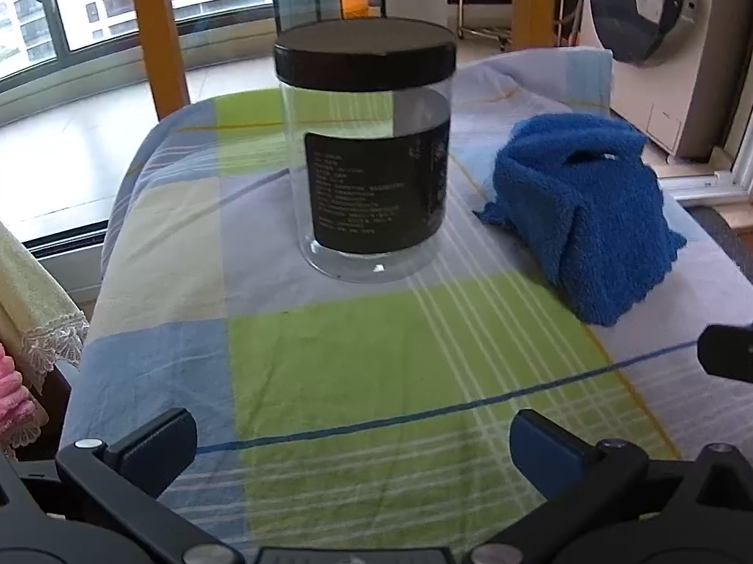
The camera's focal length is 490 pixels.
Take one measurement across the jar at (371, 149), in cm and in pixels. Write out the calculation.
True size ≈ 7.6 cm
Endpoints: (288, 149), (447, 149)
Apparent size = 447 − 288 = 159 px
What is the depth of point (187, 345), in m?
0.24
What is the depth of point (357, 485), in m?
0.18
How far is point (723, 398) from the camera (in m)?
0.19
